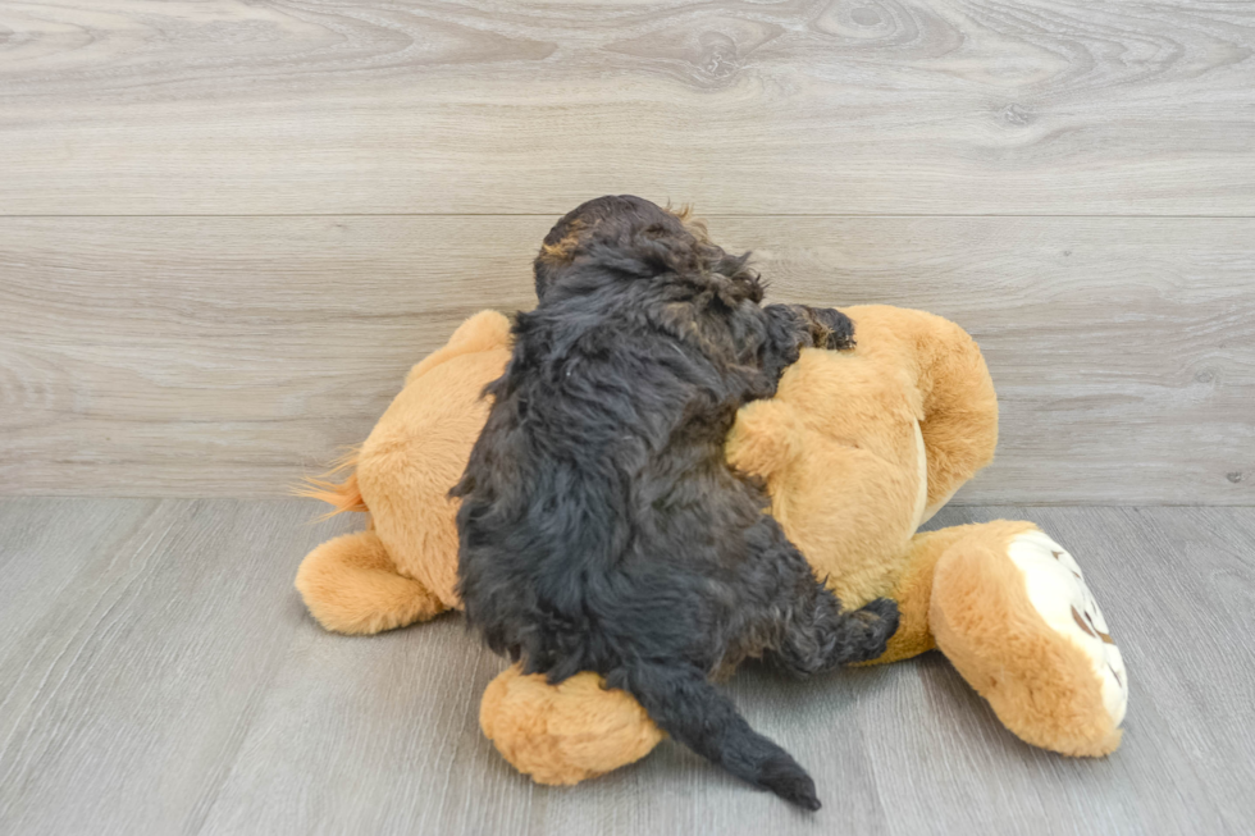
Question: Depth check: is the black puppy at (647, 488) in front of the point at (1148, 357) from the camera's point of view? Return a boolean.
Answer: true

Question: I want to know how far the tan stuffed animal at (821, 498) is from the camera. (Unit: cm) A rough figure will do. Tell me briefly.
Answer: The camera is 66 centimetres from the tan stuffed animal at (821, 498).

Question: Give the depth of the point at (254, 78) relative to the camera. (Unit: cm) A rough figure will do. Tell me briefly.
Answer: It's about 81 centimetres away.

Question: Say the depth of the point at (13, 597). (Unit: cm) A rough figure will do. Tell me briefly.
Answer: Maybe 84 centimetres.

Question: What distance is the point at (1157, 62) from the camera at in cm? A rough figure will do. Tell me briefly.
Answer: The point at (1157, 62) sits about 78 centimetres away.

